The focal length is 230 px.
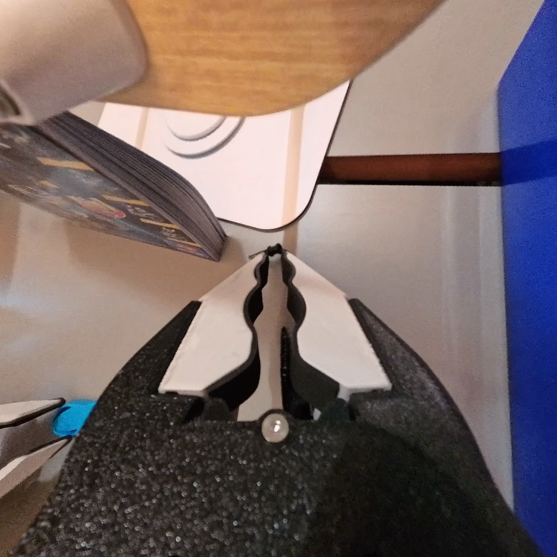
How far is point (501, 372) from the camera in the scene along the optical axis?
0.124 meters

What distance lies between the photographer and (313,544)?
0.037 metres

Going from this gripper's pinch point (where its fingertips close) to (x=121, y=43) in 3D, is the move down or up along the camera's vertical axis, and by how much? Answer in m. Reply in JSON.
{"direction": "up", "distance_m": 0.031}

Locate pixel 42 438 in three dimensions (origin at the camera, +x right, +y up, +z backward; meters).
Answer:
(-0.202, -0.137, -0.200)

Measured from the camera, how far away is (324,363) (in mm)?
70

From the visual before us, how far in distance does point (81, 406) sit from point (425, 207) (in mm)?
288

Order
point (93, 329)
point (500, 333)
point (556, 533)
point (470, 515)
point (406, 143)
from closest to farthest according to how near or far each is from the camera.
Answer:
point (470, 515) < point (556, 533) < point (500, 333) < point (406, 143) < point (93, 329)

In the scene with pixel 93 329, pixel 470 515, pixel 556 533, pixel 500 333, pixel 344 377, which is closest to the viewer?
pixel 470 515

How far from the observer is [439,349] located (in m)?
0.132

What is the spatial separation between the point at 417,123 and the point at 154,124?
0.691 ft

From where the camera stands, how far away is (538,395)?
0.099 metres

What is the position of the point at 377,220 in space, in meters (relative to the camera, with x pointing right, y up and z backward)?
(0.064, 0.038, -0.150)

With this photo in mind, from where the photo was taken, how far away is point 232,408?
0.073 m

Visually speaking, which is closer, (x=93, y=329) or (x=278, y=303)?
(x=278, y=303)

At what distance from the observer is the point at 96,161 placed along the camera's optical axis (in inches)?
3.32

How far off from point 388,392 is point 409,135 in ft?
0.531

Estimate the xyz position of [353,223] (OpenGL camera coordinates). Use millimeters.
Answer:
(50, 37, -154)

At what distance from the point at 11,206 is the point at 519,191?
0.436 metres

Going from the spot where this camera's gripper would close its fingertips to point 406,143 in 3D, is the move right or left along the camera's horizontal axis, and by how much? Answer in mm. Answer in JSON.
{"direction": "right", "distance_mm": 84}

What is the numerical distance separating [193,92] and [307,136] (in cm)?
13.2

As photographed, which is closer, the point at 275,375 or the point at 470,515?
the point at 470,515

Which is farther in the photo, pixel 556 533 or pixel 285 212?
pixel 285 212

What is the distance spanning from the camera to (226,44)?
1.70 inches

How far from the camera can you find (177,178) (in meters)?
0.120

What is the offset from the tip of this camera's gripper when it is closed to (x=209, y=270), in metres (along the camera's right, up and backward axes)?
(-0.052, -0.009, -0.027)

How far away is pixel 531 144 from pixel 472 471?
140mm

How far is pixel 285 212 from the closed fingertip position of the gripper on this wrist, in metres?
0.034
